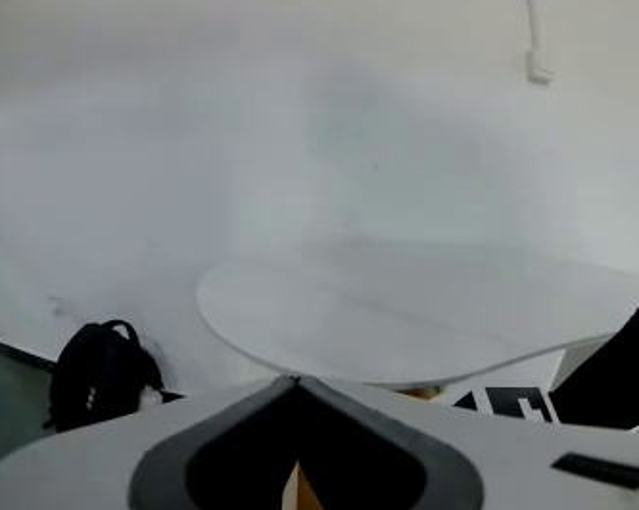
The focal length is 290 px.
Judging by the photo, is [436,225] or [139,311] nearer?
[436,225]

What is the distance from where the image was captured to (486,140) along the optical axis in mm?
770

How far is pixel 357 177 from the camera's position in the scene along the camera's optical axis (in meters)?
0.825

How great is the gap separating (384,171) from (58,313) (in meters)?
1.527

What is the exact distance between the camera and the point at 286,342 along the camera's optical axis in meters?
0.305

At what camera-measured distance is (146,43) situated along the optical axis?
2.394 ft

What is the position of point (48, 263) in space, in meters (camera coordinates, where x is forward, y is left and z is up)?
(0.988, 1.197, -0.057)

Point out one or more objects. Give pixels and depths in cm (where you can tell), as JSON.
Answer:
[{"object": "black backpack", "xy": [100, 367], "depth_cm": 73.5}, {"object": "table", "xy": [415, 301]}]

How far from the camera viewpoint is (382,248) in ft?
2.474

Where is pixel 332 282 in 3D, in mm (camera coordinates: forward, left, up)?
(499, -23, -48)

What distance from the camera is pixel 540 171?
30.81 inches

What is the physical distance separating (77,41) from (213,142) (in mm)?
760

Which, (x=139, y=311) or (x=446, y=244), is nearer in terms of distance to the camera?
(x=446, y=244)

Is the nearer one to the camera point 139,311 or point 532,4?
point 532,4

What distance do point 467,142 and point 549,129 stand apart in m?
0.302

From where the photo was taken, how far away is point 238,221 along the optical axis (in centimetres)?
88.3

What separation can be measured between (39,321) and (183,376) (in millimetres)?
865

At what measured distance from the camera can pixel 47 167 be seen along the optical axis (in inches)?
34.18
